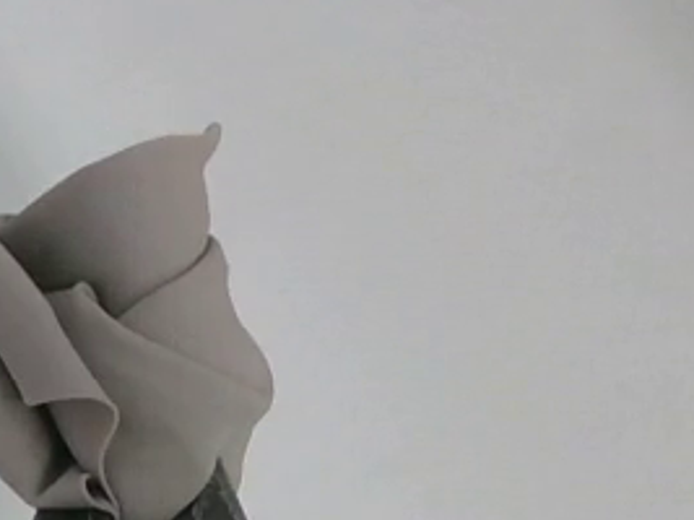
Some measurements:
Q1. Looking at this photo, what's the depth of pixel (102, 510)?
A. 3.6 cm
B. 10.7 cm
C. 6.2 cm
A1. B

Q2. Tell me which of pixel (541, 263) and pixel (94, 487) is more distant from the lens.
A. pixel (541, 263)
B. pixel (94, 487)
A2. A

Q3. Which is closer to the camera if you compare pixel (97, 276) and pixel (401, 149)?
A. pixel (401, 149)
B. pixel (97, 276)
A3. B

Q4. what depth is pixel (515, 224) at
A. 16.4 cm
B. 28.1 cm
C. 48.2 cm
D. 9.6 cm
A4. B

